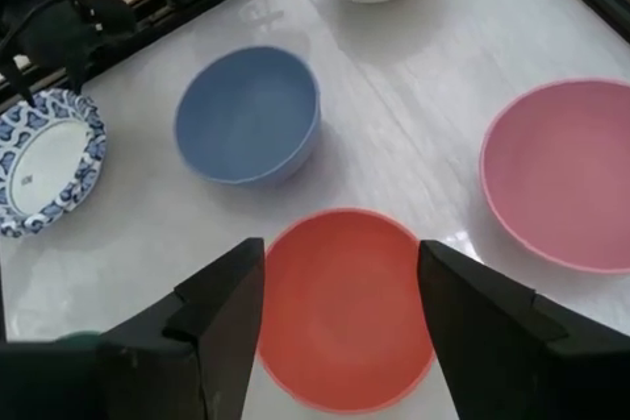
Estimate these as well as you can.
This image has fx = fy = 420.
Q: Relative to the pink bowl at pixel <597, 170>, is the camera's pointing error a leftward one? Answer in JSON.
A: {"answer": "yes"}
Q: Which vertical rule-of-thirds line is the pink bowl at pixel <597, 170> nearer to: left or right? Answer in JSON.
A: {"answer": "right"}
